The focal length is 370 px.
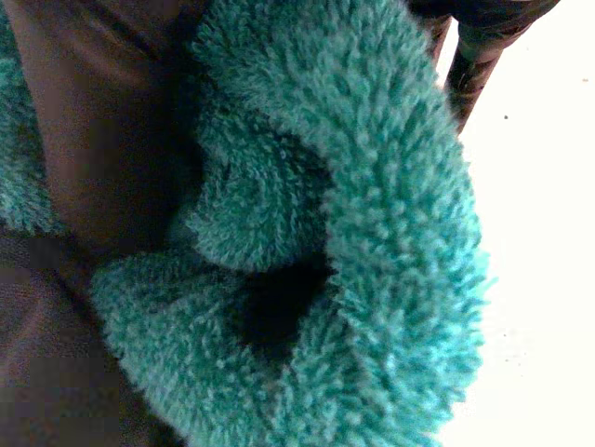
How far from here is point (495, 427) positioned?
58.1 centimetres

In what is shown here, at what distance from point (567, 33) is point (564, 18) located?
0.068 feet

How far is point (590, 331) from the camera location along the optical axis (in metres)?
0.539

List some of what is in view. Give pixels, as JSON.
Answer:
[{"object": "folded fleece", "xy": [372, 233]}]

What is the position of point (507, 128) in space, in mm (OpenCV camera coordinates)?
(301, -131, 514)

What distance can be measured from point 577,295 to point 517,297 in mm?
83

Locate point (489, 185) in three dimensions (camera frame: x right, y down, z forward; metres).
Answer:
(0.283, -0.050, 0.528)

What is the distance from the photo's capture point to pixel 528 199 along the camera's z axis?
524 millimetres

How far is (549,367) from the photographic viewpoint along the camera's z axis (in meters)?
0.555

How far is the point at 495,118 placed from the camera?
51.4 cm

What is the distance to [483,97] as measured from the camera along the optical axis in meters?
0.512

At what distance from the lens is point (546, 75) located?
19.63 inches

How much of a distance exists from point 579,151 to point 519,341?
0.953 feet

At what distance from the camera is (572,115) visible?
50.0 cm

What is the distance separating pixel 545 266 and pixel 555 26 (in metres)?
0.333
